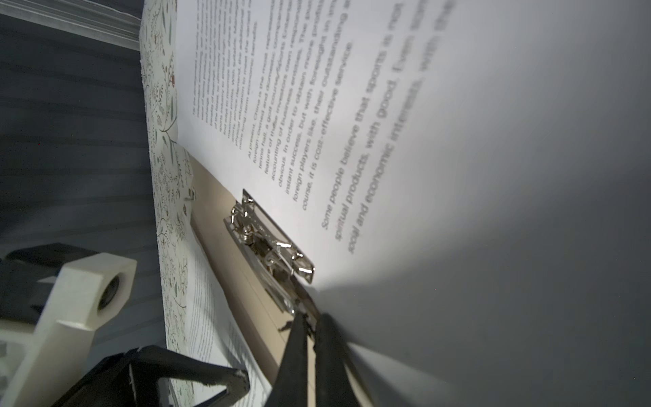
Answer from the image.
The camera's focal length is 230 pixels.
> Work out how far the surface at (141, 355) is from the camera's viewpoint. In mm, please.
Approximately 165 mm
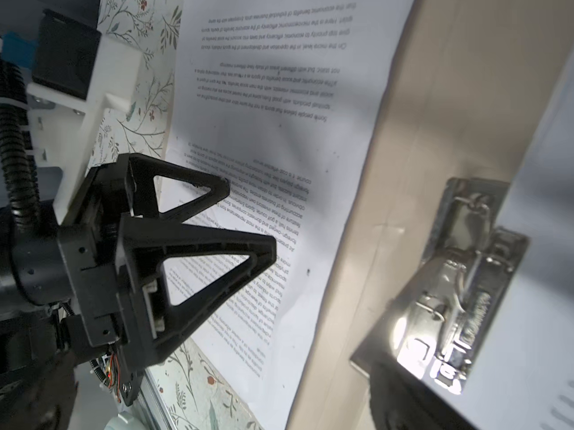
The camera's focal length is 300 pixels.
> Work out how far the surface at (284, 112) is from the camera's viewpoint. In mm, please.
Approximately 205 mm
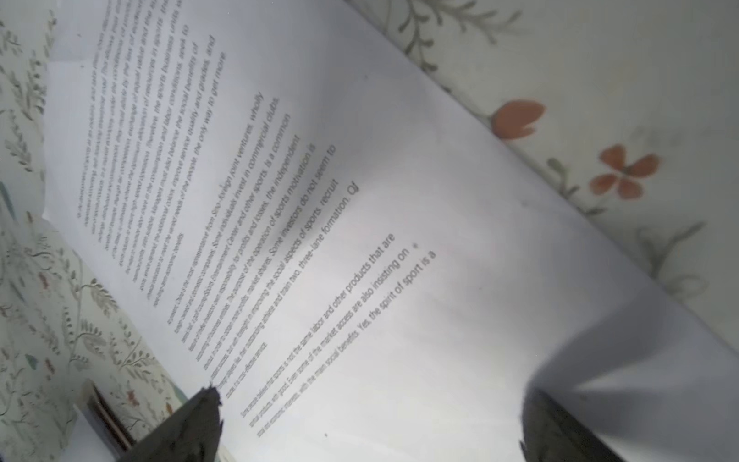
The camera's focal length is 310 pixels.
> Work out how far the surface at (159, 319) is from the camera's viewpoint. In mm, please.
Approximately 181 mm
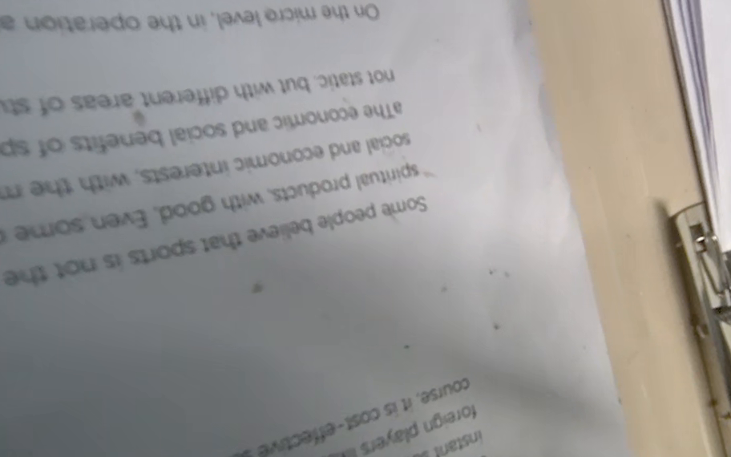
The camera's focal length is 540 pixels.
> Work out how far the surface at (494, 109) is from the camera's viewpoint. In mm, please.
Approximately 129 mm
